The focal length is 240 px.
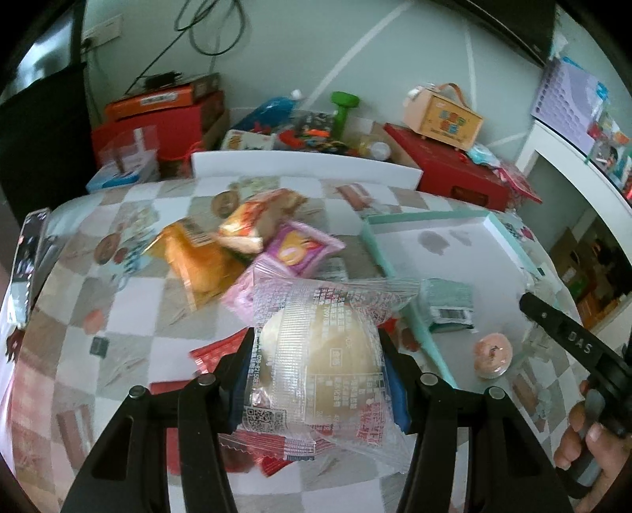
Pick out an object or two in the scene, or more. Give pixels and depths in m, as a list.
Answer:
- checked-cloth counter (130,312): 0.189 m
- mint-green packet (450,304): 0.219 m
- small pink round snack (494,353): 0.188 m

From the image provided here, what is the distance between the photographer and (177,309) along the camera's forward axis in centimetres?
20.3

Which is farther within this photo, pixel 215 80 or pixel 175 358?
pixel 215 80

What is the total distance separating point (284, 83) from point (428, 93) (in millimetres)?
367

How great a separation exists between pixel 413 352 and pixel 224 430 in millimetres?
199

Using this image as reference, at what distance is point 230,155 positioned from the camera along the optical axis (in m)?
0.338

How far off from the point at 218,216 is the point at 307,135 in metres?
0.359

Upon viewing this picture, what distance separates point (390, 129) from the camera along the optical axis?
1.857 feet

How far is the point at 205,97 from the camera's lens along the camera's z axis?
401 mm

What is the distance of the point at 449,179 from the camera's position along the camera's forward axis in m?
0.466

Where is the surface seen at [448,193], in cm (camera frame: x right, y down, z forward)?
(30.9, -18.1, 48.3)

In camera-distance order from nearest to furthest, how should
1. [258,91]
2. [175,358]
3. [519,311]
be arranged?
[175,358], [519,311], [258,91]

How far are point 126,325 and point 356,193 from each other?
0.347 meters

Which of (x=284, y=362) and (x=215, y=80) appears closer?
(x=284, y=362)

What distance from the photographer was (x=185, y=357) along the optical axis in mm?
178

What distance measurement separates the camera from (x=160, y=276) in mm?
220

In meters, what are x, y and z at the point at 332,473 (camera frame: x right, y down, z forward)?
(0.014, 0.155, 0.139)

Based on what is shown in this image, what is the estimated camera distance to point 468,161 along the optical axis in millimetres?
523
